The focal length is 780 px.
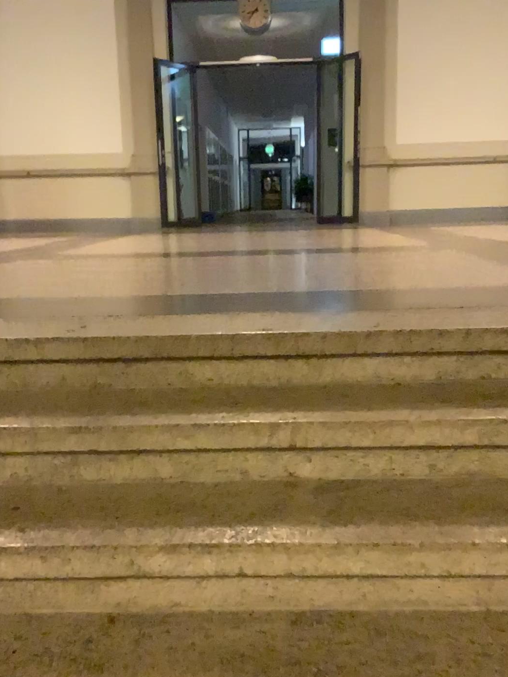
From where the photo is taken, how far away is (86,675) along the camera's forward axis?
1.32m

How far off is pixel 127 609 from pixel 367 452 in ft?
2.15

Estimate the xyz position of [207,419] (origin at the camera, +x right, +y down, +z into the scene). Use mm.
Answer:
(-110, 191, 1825)

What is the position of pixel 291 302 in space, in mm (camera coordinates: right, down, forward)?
(119, -113, 2493)

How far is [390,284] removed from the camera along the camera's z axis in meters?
3.09

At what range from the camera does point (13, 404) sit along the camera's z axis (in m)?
2.04

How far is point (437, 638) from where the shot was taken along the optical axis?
1.42 metres

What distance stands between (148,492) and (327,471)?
1.37 ft

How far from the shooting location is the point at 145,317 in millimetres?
2264

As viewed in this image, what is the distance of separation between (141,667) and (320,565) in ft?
1.28

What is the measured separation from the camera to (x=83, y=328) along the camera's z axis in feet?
7.19

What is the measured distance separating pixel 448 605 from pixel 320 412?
526 millimetres

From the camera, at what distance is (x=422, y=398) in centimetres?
198

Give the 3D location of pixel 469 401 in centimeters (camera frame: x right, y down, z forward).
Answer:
(54, 16, 195)

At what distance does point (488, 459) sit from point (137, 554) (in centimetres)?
83

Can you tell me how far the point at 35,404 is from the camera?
2.04 m

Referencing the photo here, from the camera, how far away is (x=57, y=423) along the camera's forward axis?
1.83m
